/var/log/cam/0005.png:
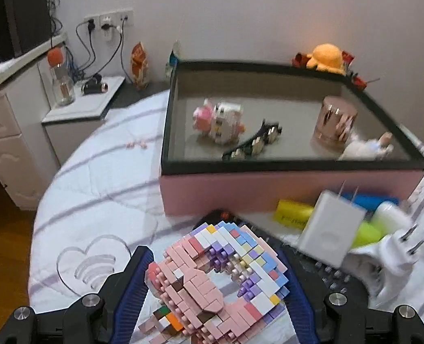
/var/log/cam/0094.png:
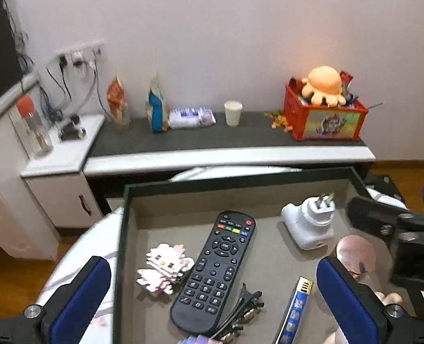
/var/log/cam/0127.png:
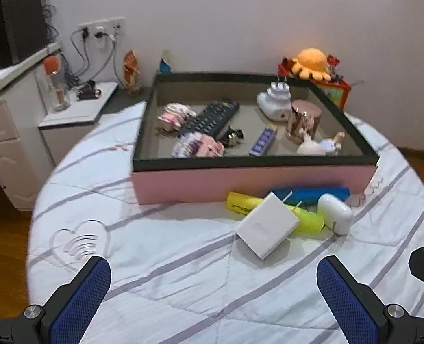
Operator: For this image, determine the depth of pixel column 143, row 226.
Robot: Around 0.241 m
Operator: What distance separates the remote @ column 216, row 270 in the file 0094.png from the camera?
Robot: Around 0.235 m
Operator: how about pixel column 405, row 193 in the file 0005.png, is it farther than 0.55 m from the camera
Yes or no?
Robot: No
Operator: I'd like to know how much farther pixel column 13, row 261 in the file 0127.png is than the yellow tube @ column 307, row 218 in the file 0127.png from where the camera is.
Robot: Around 0.640 m
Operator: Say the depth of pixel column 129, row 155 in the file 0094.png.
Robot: Around 0.920 m
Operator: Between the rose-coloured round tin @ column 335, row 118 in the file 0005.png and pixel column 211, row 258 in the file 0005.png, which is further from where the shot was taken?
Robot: The rose-coloured round tin @ column 335, row 118 in the file 0005.png
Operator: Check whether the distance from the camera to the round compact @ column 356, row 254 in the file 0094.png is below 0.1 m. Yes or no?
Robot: No
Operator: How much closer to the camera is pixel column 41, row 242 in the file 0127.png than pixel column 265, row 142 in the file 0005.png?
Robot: 0.069 m
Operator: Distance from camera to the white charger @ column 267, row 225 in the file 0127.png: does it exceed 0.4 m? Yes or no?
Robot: No
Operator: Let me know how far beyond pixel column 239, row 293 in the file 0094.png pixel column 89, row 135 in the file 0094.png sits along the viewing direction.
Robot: Around 0.737 m
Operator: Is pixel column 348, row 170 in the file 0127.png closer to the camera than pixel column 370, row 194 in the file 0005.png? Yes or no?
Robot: No
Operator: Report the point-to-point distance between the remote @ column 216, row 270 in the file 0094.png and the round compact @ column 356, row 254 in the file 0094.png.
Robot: Around 0.140 m
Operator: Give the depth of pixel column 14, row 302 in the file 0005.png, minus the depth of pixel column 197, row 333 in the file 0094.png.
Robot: 0.520 m
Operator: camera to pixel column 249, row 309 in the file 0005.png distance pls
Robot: Around 0.080 m
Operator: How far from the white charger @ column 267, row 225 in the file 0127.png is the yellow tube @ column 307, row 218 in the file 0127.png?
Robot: Around 0.050 m
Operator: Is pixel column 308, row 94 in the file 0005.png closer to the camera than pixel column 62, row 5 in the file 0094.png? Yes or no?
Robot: Yes
